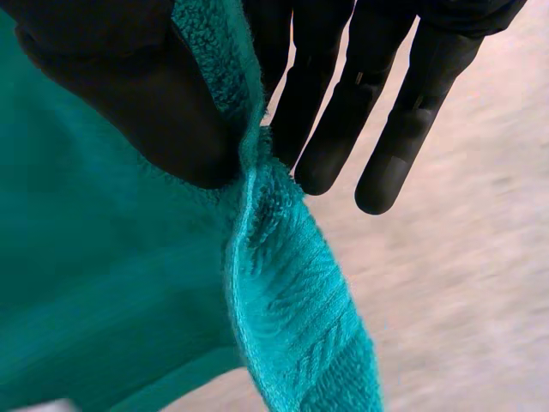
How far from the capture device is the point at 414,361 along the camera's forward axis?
0.589 meters

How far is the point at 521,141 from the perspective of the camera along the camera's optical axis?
0.624 meters

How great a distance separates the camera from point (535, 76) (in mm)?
628

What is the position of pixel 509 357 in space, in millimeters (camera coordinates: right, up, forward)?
(432, -281, 609)

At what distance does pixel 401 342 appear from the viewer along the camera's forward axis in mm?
588

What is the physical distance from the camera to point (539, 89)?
629mm

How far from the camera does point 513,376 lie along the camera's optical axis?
1.999 feet

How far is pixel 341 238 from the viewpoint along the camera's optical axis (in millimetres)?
579

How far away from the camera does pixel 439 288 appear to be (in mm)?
600

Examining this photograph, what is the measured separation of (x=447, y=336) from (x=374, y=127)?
39.5 centimetres

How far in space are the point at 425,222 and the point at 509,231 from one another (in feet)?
0.550

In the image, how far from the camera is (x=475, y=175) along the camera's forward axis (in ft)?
2.010

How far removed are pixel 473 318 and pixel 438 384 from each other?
132mm

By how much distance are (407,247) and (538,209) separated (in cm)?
26.9

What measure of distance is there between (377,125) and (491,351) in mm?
456

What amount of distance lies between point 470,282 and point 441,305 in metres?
0.069

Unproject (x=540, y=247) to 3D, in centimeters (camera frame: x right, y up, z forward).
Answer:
(50.2, -8.3, 62.4)

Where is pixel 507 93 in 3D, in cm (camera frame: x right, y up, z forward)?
(43.8, 20.3, 62.2)
